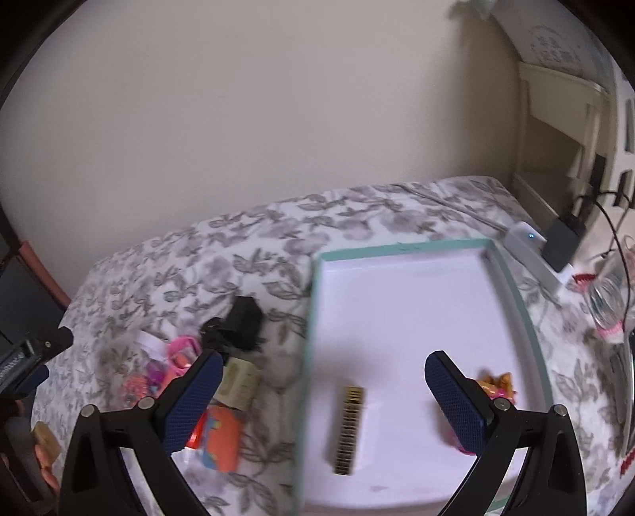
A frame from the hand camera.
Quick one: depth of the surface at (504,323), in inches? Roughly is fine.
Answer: 8
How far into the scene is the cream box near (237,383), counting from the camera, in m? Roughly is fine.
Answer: 0.21
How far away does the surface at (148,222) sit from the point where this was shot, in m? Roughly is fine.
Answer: 0.54
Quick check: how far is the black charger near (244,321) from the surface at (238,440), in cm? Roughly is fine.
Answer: 13
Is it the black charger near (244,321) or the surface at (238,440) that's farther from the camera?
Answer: black charger near (244,321)
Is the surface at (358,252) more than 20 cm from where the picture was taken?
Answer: Yes
